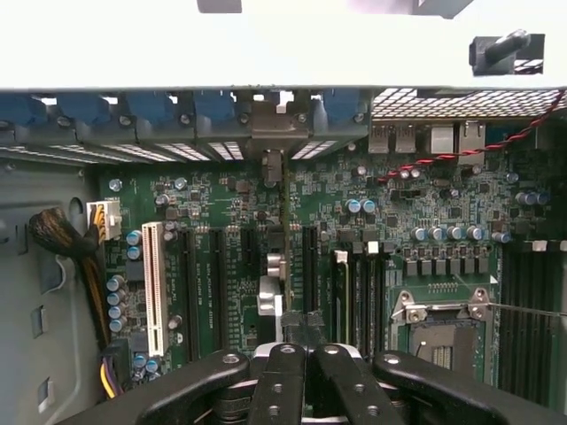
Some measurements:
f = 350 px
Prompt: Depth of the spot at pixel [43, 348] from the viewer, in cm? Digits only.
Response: 17.5

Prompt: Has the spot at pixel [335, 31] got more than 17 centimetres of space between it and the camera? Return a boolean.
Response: false

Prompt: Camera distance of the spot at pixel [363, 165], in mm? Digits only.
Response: 235

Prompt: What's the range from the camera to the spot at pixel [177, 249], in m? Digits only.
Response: 0.230

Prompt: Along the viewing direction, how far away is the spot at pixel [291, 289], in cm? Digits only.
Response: 23.7

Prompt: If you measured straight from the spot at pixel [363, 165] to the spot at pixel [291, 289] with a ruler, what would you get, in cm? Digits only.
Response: 9.7

